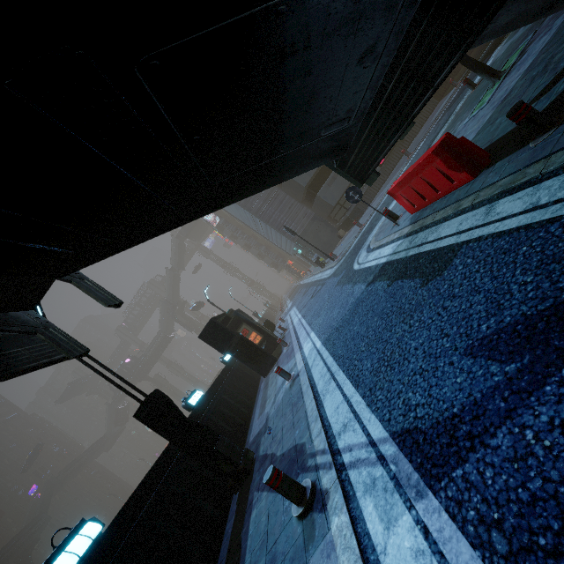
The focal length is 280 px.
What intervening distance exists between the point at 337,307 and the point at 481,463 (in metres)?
7.21

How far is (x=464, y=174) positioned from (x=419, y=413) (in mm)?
4583

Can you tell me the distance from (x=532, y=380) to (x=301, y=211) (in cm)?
2298

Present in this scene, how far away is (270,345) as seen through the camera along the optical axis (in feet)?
57.2

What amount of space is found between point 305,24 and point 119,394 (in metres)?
72.9

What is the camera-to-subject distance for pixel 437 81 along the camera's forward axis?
304 centimetres

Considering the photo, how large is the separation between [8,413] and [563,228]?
93.4 m

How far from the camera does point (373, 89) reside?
3.53 m

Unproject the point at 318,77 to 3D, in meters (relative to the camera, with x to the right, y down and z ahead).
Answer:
(0.37, -2.09, 2.88)

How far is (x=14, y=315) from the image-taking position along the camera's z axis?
5.54 metres

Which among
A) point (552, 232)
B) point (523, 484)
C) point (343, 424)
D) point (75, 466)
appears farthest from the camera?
point (75, 466)

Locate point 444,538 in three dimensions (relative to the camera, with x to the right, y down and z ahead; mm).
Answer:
(1091, 1717, 1892)

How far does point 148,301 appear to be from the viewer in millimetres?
78875

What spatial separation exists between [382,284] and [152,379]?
7124 cm

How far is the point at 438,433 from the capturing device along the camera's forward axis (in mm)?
2469

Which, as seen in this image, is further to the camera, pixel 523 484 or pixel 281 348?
pixel 281 348

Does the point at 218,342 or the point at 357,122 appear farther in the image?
the point at 218,342

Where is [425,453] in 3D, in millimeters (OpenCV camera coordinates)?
(1251, 1497, 2463)

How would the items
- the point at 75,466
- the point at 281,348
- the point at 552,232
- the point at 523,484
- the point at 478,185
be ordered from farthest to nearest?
the point at 75,466 → the point at 281,348 → the point at 478,185 → the point at 552,232 → the point at 523,484

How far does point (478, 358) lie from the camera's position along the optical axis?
2574 millimetres

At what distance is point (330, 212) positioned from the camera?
22.8 meters

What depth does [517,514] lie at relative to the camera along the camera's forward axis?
1616 mm
